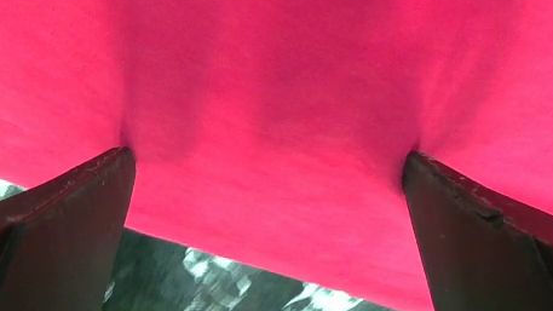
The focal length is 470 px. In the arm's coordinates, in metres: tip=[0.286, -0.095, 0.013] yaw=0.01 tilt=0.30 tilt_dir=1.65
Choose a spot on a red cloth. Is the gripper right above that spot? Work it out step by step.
Red cloth: pixel (277, 0)
Going straight down, the gripper lands at: (267, 159)
Offset right in the picture: about 0.003 m
Offset up in the picture: about 0.054 m
Picture right, in the arm's axes = (cos(yaw), sin(yaw)) = (cos(0.01), sin(0.01)) = (1.000, 0.010)
Picture up, in the arm's axes = (-sin(yaw), cos(yaw)) = (-0.010, 1.000)
Move = offset right * picture right + offset up * picture up = 0.003 * (1.000, 0.010) + 0.054 * (-0.010, 1.000) = (0.002, 0.054) m
Goal = tip + move = (0.286, -0.095) + (0.002, 0.054) = (0.288, -0.041) m
Length of the move = sqrt(0.002^2 + 0.054^2) = 0.054 m
Lined up (within 0.02 m)? 0.054 >= 0.02, so no
